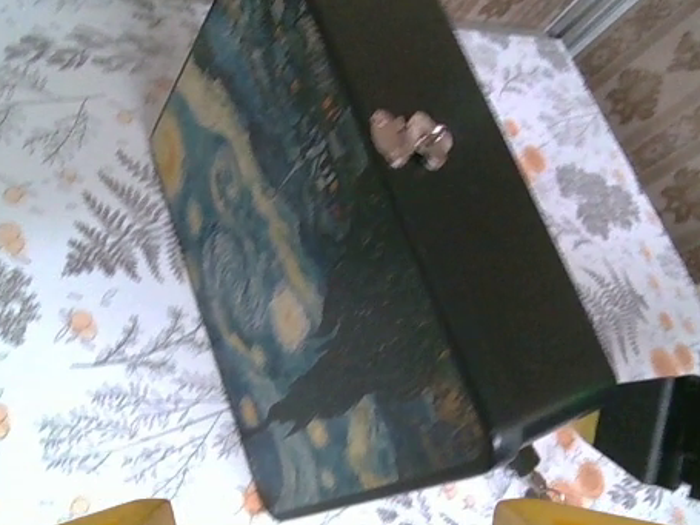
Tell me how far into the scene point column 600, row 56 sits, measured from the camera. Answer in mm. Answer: 778 millimetres
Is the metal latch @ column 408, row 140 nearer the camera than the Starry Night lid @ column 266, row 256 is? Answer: yes
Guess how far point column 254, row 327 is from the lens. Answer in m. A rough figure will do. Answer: 0.30 metres
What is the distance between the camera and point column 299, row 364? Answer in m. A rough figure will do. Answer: 0.27 metres
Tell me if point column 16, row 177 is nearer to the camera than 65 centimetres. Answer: yes
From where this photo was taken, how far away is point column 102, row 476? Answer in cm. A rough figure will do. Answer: 29 centimetres
